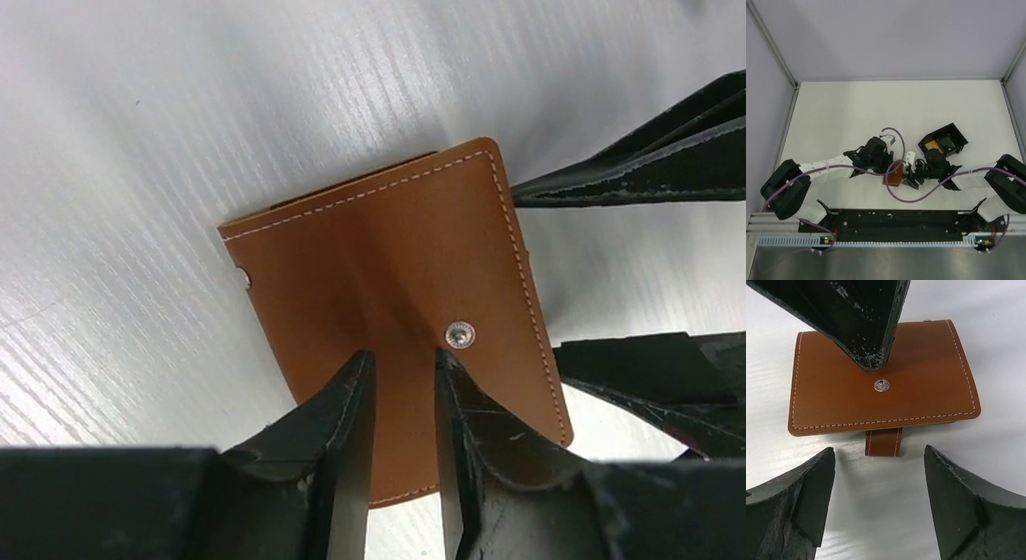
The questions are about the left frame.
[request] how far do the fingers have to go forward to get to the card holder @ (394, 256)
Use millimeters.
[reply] 20 mm
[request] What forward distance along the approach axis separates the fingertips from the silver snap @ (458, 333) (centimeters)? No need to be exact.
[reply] 1 cm
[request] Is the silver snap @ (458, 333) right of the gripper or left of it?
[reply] right
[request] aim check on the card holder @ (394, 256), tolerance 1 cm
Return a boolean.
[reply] false
